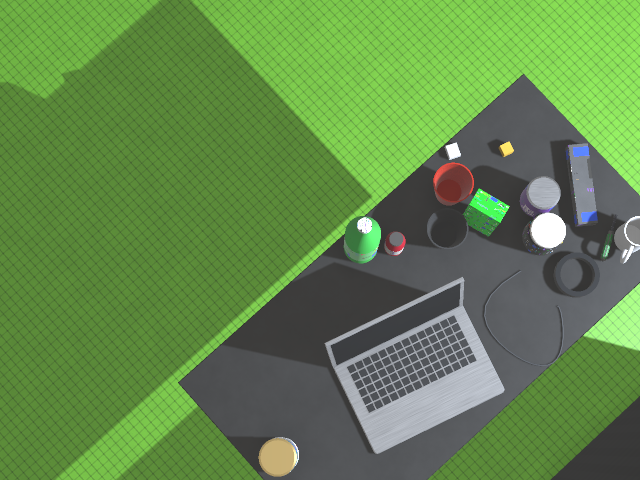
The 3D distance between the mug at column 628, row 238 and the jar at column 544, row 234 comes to 0.23 m.
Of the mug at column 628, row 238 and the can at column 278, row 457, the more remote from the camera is the mug.
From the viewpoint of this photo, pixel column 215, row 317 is 3.86 m away.
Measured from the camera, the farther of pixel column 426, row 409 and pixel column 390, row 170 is pixel column 390, row 170.
